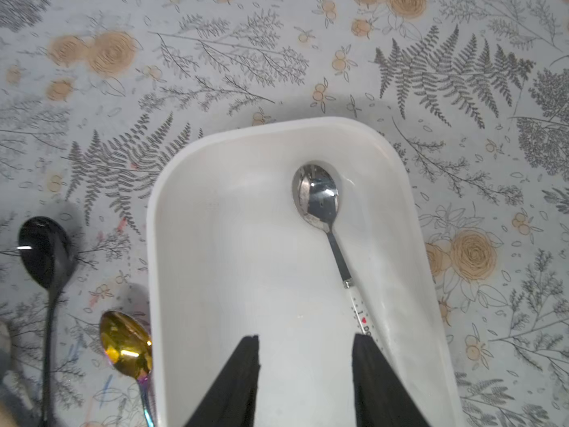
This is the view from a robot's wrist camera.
[request] Does the gold spoon at (127, 344) sit on the left-hand side of the gripper in this picture? Write 1 for yes and 0 for no.
[reply] 1
[request] Project the fingertip-to-black spoon at (43, 239) vector onto the approach axis: how long is it? Round it. Use a full sentence.
[reply] Counting only the direction the gripper points, the black spoon at (43, 239) is ahead of the jaw tips by 4 in.
[request] Tell me how far into the scene the gold spoon at (127, 344) sits, measured from the camera. Round it. Use a full sentence.
[reply] From the lens, the gold spoon at (127, 344) is about 8 in away.
